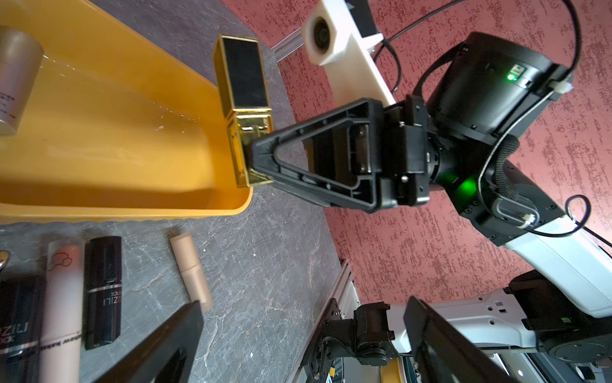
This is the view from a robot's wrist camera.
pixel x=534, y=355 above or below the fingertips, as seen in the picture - below
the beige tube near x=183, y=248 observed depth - 23.4 centimeters
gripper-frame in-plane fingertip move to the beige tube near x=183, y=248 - 13.1 centimeters left / 7.0 centimeters down
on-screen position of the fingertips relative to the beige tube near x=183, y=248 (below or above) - below
